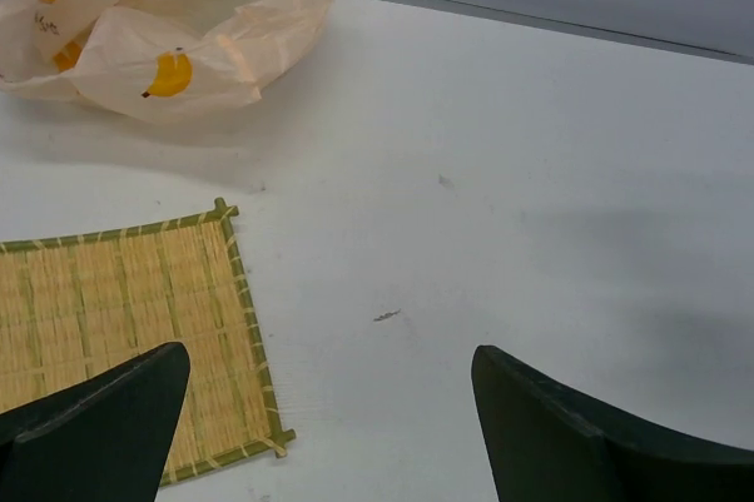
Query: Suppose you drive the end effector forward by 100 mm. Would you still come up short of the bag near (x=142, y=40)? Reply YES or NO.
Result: YES.
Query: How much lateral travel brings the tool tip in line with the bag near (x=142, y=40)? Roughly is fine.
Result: Left 158 mm.
